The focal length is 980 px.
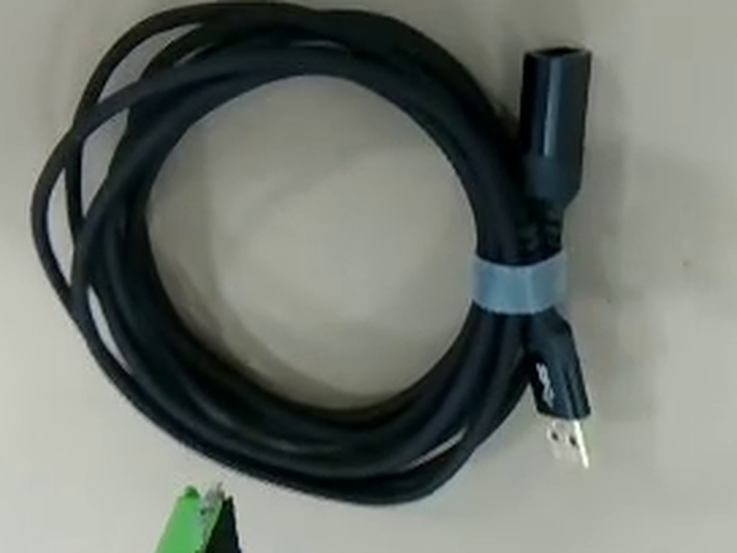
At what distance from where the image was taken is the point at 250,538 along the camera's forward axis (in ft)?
0.915

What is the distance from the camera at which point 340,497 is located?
0.245 m

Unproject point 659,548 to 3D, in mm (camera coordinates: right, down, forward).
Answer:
(74, 71, 240)

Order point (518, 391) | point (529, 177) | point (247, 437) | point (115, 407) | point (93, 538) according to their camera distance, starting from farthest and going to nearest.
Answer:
1. point (93, 538)
2. point (115, 407)
3. point (247, 437)
4. point (518, 391)
5. point (529, 177)

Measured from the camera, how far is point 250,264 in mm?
248

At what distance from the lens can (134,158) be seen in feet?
0.740

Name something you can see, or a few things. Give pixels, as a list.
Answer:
- grey band (521,288)

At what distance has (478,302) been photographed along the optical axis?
0.211 m

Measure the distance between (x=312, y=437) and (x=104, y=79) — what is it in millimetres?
102

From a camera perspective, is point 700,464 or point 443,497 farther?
point 443,497

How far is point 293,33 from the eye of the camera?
0.211 metres

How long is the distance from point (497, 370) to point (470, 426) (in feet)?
0.058

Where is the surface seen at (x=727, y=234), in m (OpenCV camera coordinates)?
(0.079, -0.009, 0.208)

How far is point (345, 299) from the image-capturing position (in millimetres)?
243

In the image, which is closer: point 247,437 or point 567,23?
point 567,23

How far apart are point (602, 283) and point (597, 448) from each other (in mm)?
44

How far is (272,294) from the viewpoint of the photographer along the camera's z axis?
0.816 feet

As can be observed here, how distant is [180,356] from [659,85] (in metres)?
0.136
